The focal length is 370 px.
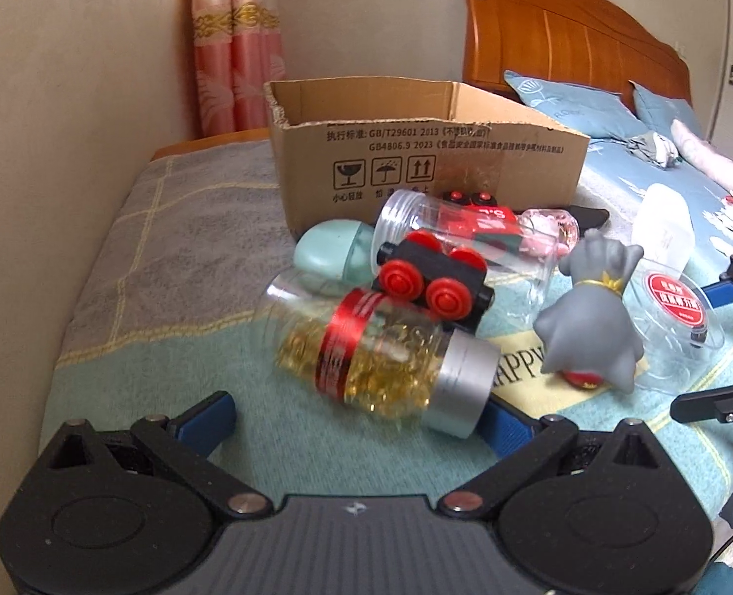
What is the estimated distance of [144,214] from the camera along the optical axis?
0.27m

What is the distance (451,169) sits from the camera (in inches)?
9.40

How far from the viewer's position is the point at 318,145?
0.662 ft

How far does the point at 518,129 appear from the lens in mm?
228

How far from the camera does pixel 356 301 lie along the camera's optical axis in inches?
5.52

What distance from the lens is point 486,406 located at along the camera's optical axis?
0.423ft

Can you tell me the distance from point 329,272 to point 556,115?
1.23 meters

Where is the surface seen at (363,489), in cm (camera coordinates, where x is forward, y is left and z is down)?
(12.4, 0.1, 7.1)

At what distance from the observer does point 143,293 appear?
0.20 m

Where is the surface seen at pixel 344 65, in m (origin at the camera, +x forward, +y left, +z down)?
(1.189, 0.077, -0.880)

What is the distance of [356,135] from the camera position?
0.670ft

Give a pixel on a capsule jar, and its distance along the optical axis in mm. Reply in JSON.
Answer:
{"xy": [384, 359], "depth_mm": 127}

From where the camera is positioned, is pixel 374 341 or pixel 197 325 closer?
pixel 374 341

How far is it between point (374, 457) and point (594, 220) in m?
0.28

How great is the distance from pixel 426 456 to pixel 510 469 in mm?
73

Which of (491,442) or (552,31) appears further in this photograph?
(552,31)

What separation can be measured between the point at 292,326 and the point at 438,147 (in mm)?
158

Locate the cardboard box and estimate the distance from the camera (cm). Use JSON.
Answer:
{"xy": [409, 145], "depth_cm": 21.8}

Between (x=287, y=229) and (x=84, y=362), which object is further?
(x=287, y=229)
